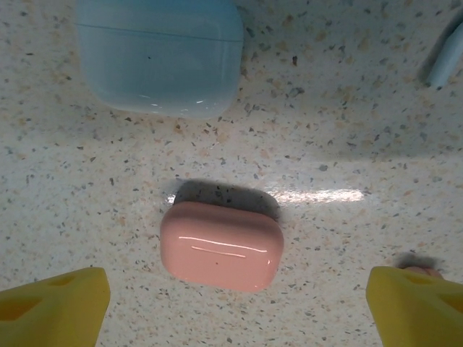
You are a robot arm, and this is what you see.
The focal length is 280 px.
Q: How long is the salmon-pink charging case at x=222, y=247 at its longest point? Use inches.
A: 2.2in
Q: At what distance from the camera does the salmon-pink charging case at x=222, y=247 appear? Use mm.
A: 130mm
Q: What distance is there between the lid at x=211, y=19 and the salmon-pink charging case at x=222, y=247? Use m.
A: 0.092m
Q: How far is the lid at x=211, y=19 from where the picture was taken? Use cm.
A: 8.9cm
